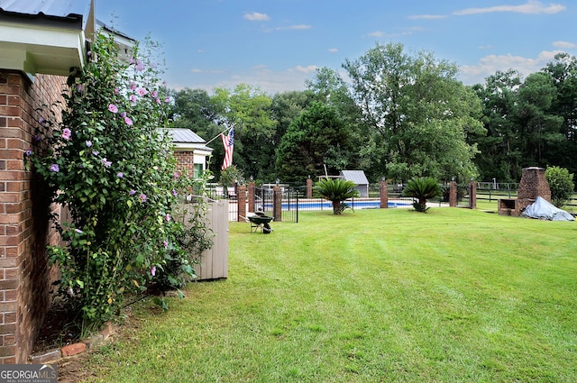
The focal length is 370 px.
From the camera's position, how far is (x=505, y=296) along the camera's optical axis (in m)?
4.71

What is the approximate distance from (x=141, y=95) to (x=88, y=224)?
3.94ft

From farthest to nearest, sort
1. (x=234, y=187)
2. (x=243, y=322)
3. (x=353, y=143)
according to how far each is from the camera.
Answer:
1. (x=353, y=143)
2. (x=234, y=187)
3. (x=243, y=322)

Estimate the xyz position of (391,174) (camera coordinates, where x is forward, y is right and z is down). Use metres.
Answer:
(28.78, 8.00, -1.33)

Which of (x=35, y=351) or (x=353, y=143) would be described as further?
(x=353, y=143)

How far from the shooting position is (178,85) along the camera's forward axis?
129ft

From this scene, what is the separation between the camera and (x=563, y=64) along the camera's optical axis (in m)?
39.8

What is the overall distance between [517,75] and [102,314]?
1934 inches

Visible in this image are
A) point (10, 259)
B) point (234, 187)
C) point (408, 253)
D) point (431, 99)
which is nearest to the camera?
point (10, 259)

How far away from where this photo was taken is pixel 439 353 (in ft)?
10.3

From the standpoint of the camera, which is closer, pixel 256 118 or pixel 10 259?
pixel 10 259

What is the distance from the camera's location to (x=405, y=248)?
8.07 metres

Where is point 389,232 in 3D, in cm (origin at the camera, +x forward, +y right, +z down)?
(1043, 285, 116)

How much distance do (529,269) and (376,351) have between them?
4.41 meters

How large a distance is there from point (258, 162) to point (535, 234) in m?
33.4

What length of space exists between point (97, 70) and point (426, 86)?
2972 cm

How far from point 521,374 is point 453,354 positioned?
49cm

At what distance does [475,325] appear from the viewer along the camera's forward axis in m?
3.76

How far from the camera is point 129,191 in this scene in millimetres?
2955

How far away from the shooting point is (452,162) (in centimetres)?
2770

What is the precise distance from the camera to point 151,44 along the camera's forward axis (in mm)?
3666

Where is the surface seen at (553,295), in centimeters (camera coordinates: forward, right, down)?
(481, 343, 134)

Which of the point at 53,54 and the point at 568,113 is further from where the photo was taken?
the point at 568,113
